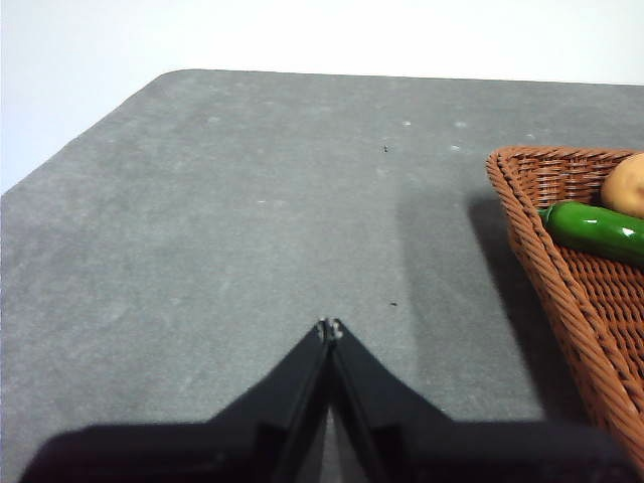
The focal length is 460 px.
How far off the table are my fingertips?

0.110 m

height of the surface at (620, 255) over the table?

0.023 m

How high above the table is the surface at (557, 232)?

0.028 m

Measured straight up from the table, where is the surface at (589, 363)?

0.059 m

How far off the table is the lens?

0.209 m

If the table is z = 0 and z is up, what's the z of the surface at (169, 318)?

0.000 m

